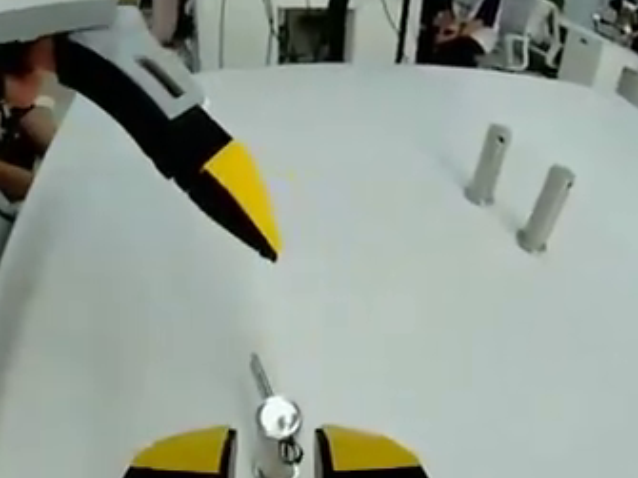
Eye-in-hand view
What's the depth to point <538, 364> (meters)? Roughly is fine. About 0.20 meters from the camera.
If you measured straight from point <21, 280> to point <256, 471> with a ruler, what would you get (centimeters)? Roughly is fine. Looks like 19 centimeters.
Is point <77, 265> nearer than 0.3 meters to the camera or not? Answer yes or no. yes
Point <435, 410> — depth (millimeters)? Point <435, 410> sits about 176 millimeters away.
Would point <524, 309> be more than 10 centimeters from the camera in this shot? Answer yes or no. yes
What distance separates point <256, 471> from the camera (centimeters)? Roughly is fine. Point <256, 471> sits about 15 centimeters away.
